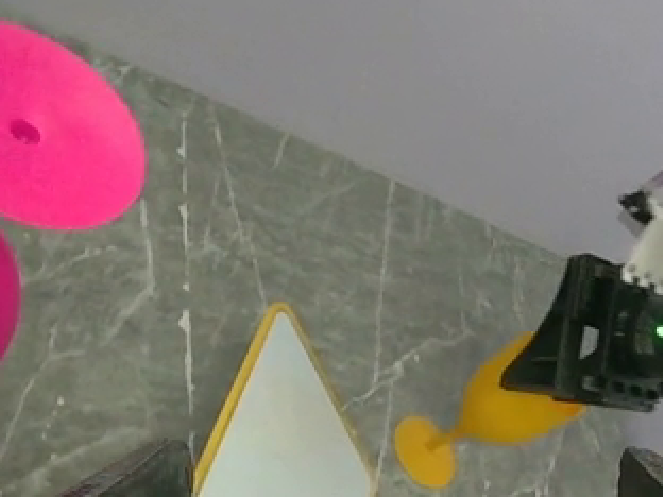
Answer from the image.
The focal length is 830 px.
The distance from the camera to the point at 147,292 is 69.8 centimetres.
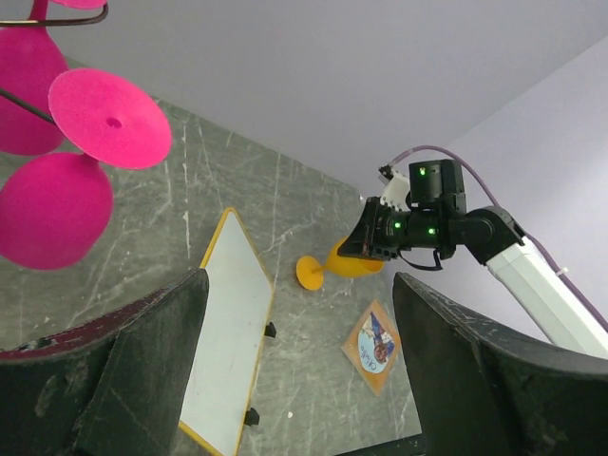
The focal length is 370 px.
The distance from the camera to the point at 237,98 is 81.4 centimetres.
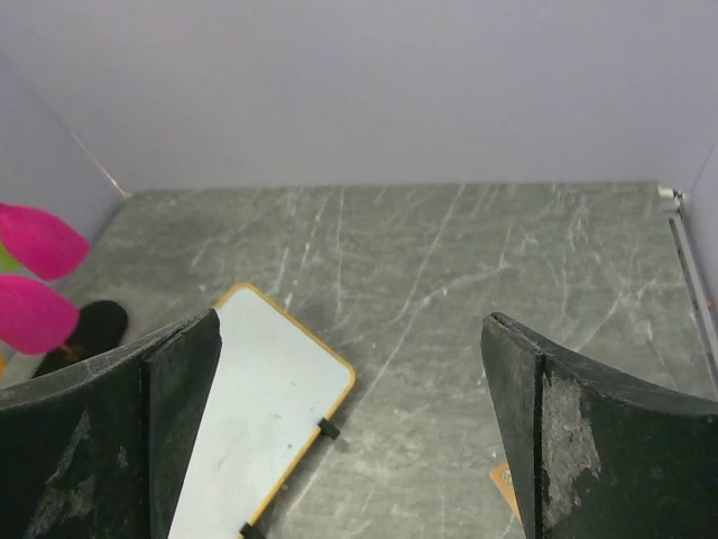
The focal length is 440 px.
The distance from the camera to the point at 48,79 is 82.8 centimetres.
